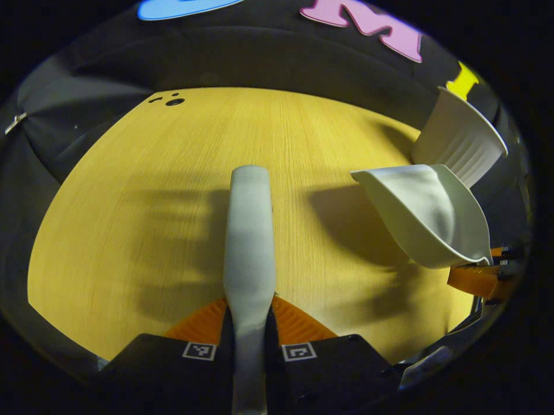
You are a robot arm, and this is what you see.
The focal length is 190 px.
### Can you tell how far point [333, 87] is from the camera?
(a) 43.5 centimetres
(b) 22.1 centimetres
(a)

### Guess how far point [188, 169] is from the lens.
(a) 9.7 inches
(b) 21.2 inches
(a)

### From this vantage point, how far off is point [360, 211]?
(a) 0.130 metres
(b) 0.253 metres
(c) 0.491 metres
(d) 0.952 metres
(b)

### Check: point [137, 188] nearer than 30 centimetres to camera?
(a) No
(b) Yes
(b)

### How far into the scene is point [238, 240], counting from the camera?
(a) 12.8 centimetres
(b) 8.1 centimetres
(a)

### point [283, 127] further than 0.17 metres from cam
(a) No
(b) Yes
(b)

